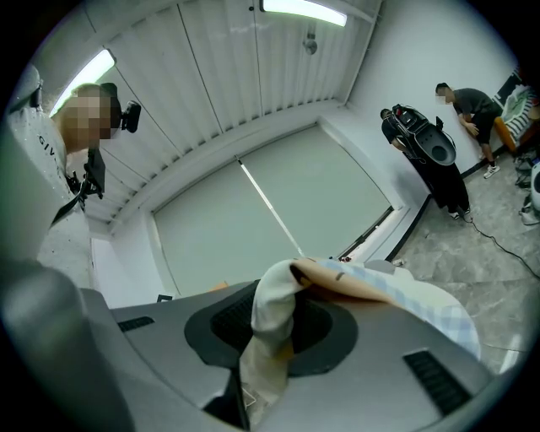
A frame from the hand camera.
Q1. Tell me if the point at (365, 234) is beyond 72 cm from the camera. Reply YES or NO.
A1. YES

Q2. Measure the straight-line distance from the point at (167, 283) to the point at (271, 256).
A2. 159 cm

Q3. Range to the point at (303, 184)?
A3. 194 cm

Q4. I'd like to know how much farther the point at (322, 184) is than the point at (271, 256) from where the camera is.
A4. 30 cm

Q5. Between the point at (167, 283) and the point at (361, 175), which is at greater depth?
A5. the point at (361, 175)

